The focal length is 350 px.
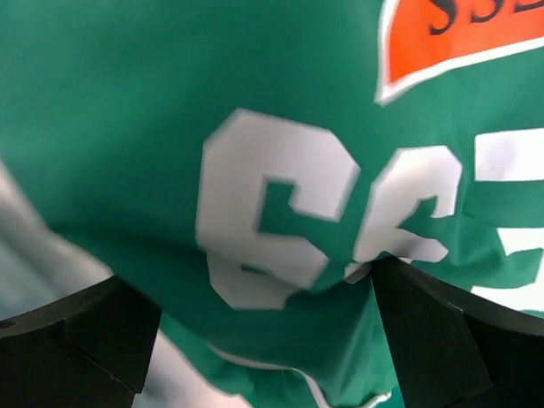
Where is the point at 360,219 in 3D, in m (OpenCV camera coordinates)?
(0.029, 0.005, 0.114)

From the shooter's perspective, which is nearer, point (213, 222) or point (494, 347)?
point (494, 347)

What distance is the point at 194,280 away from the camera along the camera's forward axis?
12.2 cm

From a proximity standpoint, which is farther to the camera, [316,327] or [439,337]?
[316,327]

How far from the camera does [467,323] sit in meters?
0.077

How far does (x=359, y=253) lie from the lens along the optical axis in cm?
12.1

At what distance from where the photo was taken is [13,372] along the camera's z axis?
2.38 inches

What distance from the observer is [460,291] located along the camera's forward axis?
3.79 inches

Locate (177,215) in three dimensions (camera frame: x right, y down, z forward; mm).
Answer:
(-30, 4, 112)

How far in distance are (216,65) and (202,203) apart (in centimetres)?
4.2

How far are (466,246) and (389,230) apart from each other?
34 millimetres

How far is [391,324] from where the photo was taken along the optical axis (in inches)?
4.88

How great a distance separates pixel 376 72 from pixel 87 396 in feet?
0.369

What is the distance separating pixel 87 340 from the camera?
0.084m

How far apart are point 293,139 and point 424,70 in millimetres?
43

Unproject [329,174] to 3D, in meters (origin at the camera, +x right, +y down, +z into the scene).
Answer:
(0.018, -0.009, 0.107)

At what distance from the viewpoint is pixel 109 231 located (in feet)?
0.378

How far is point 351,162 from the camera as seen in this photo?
10.6cm

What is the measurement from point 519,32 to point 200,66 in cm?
9.2

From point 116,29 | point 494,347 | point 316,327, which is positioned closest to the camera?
point 494,347

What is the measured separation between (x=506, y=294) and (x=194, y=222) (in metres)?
0.126

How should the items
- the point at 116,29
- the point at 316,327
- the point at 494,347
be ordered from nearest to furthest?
1. the point at 494,347
2. the point at 116,29
3. the point at 316,327
